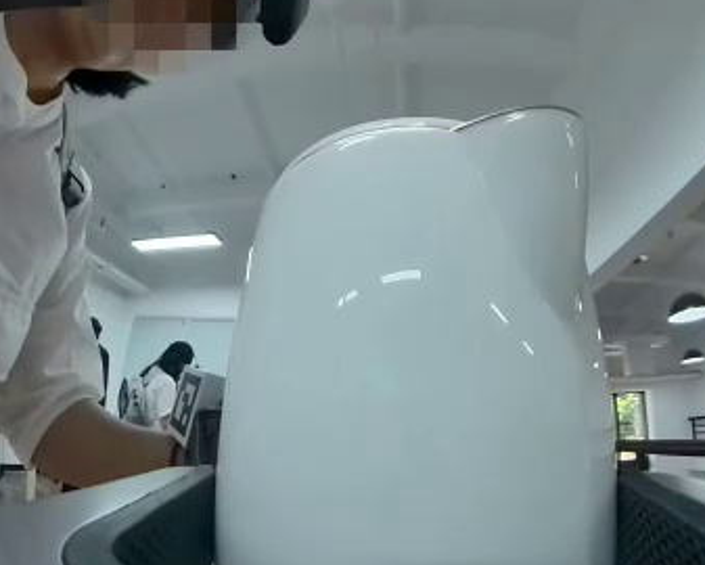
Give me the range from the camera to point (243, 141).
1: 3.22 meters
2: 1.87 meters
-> 1
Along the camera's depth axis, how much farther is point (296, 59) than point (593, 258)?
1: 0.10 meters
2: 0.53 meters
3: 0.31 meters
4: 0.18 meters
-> 2
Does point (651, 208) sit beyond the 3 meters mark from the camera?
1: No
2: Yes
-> 1
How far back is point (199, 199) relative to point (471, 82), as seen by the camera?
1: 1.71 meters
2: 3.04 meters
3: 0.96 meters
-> 1
